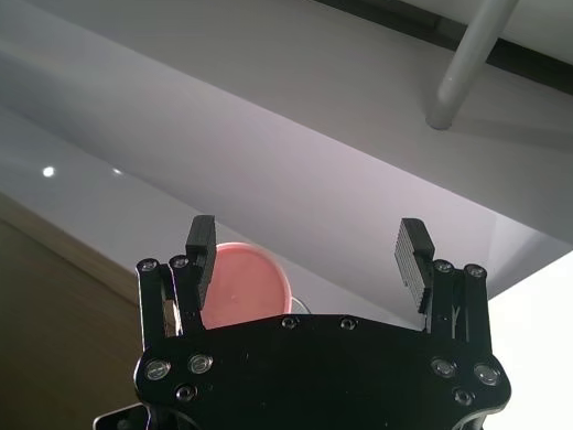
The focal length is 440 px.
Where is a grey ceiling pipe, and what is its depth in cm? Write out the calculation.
Position in the image: (485, 17)
Edge pixels: (480, 6), (507, 20)
Apparent size = √((507 − 480)² + (20 − 6)²) = 30 px
Real size ≈ 4.3 cm
Depth = focal length × real size / apparent size = 440 × 4.3 / 30 = 63.1 cm
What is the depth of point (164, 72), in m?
0.839
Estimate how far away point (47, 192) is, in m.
1.297
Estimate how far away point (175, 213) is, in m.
1.262
